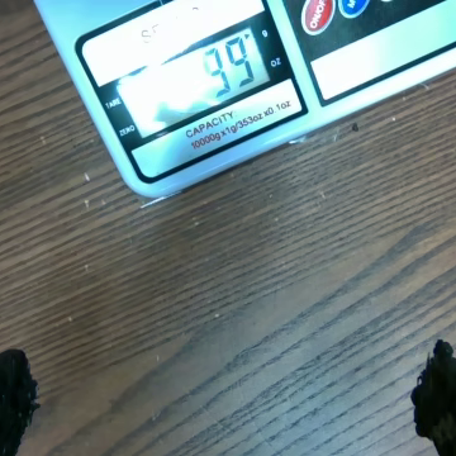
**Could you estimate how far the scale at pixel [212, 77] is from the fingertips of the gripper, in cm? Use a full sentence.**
From the fingertips, the distance to the scale at pixel [212, 77] comes to 10.3 cm.

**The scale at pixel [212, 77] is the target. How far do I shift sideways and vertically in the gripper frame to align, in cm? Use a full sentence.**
In gripper coordinates, pointing the fingers straight at the scale at pixel [212, 77] calls for a shift of 0.7 cm left and 5.6 cm up.

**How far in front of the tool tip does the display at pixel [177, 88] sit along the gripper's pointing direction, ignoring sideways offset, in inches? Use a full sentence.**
Along the tool axis, the display at pixel [177, 88] sits beyond the tool tip by 3.3 in.

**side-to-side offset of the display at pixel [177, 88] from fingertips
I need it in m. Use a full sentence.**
Laterally, the display at pixel [177, 88] lies away from the gripper tips by 0.020 m left.

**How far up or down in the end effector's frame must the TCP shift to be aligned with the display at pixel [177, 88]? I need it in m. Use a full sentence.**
The up/down move of the end effector in its own frame that lines it up with the display at pixel [177, 88] is 0.053 m up.

